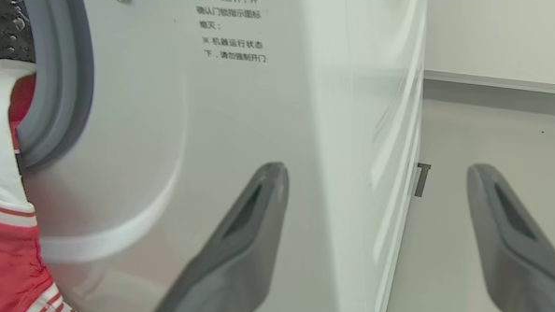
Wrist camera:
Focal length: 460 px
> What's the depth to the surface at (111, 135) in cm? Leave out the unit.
31.0
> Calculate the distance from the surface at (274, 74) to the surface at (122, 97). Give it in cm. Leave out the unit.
11.3
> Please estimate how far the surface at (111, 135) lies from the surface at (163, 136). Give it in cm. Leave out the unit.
4.0
